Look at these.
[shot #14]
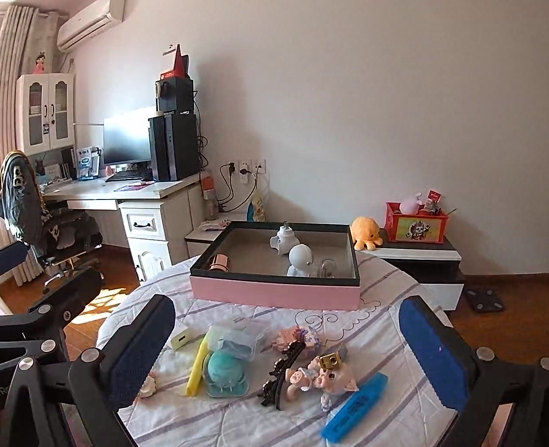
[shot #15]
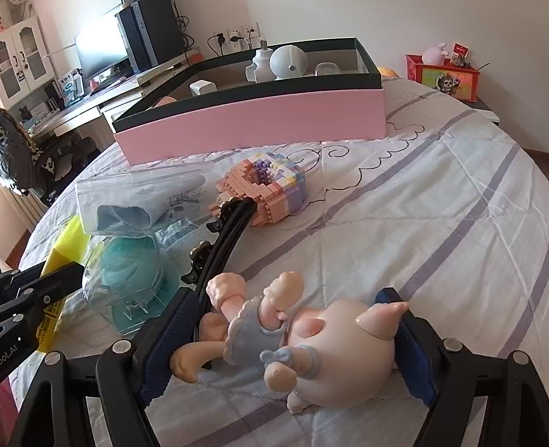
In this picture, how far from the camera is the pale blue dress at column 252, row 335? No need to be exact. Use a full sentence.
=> The distance from the camera to the pale blue dress at column 252, row 335 is 8 cm.
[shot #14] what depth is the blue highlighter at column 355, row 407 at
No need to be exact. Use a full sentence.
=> The image puts the blue highlighter at column 355, row 407 at a depth of 22 cm.
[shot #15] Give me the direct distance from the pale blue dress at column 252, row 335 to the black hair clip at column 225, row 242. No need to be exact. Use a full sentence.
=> The pale blue dress at column 252, row 335 and the black hair clip at column 225, row 242 sit about 6 cm from each other.
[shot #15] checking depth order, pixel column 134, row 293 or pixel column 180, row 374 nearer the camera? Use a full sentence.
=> Comparing how far pixel column 134, row 293 and pixel column 180, row 374 are from the camera, the nearer is pixel column 180, row 374.
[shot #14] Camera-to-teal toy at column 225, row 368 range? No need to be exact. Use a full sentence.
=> Along the camera's viewing axis, the teal toy at column 225, row 368 is 27 cm out.
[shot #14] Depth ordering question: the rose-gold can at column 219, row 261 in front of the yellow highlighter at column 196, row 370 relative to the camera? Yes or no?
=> No.
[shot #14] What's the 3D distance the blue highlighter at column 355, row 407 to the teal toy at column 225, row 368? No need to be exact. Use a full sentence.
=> In the real scene, the blue highlighter at column 355, row 407 and the teal toy at column 225, row 368 are separated by 15 cm, point to point.
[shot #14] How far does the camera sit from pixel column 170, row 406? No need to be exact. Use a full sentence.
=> The estimated depth of pixel column 170, row 406 from the camera is 24 cm.
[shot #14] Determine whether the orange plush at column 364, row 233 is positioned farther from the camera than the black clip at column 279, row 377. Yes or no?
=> Yes.
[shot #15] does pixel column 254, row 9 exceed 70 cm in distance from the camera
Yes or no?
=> Yes.
